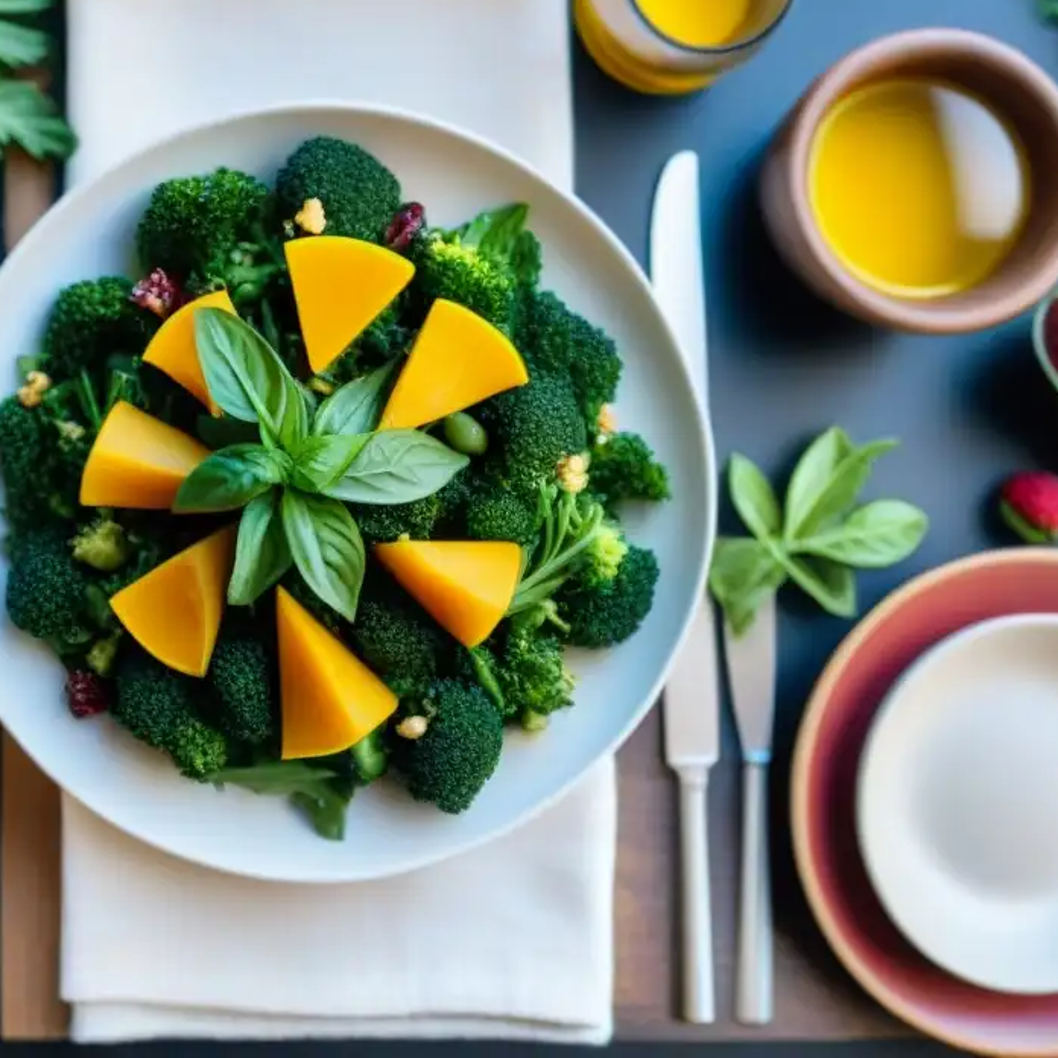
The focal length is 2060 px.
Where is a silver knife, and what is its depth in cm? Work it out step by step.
Location: (698, 637)
Edges: (680, 157), (704, 1022)
Span in pixels = sqrt((704 - 680)^2 + (1022 - 157)^2) = 865 px
Real span ≈ 27.8 cm
Distance = focal length * real span / span in pixels = 2060 * 27.8 / 865 = 66.2 cm
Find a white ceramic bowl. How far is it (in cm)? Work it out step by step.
Location: (379, 809)
Edges: (0, 716), (640, 280)
Span in pixels = sqrt((640 - 0)^2 + (716 - 280)^2) = 774 px
Real span ≈ 23.7 cm
Distance = focal length * real span / span in pixels = 2060 * 23.7 / 774 = 63.1 cm
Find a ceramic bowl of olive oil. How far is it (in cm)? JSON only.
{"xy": [932, 183], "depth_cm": 67.0}
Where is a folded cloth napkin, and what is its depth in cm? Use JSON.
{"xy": [520, 880], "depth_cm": 65.8}
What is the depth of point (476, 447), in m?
0.599
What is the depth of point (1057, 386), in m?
0.672
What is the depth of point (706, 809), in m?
0.671
